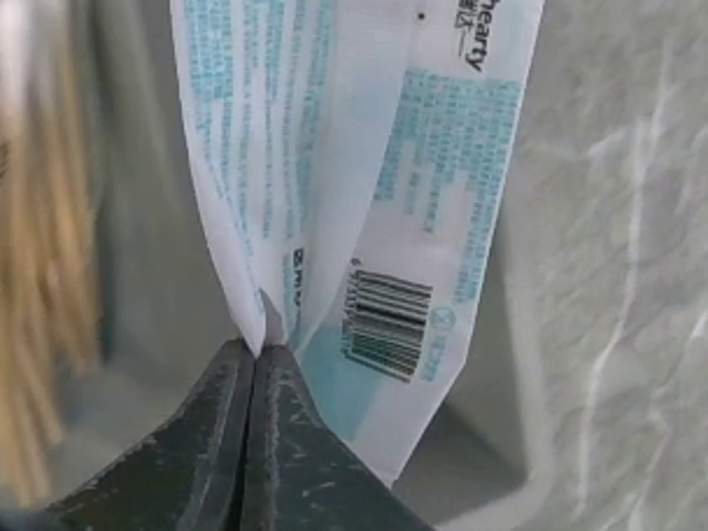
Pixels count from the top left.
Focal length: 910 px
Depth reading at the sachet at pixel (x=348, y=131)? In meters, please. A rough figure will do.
0.14m
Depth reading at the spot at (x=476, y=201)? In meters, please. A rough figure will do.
0.14m
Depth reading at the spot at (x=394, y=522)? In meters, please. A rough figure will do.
0.08m
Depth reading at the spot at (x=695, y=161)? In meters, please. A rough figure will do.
0.26m
